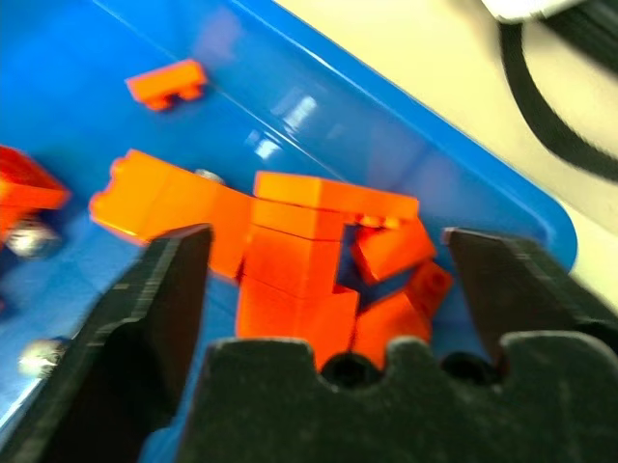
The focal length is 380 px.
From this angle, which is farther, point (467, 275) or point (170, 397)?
point (467, 275)

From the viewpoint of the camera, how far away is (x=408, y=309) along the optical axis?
147 mm

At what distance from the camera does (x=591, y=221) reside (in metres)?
0.193

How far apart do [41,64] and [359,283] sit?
17.6 centimetres

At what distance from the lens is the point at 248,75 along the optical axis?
160mm

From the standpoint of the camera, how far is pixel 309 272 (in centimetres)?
12.0

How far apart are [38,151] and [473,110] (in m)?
0.208

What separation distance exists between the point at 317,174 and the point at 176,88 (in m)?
0.072

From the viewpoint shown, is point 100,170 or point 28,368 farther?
point 100,170

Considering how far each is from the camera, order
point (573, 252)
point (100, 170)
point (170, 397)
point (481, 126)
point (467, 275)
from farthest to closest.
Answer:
point (481, 126) → point (100, 170) → point (573, 252) → point (467, 275) → point (170, 397)

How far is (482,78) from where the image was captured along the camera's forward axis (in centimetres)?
20.5

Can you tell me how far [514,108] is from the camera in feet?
0.662

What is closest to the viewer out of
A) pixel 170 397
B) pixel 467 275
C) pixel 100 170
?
pixel 170 397

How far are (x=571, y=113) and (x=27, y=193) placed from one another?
0.262m

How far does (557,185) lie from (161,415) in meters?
0.209

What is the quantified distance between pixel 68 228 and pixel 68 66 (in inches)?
3.17

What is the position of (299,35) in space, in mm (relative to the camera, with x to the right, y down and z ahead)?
(-2, -65, 126)

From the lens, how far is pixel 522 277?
0.069 meters

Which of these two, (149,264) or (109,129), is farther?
(109,129)

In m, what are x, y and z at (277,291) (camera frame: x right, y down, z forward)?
(-0.009, 0.020, 0.124)

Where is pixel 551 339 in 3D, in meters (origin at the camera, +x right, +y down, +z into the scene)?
(0.035, 0.015, 0.053)

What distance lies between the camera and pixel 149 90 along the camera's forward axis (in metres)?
0.163

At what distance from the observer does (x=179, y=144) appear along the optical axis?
0.561 ft
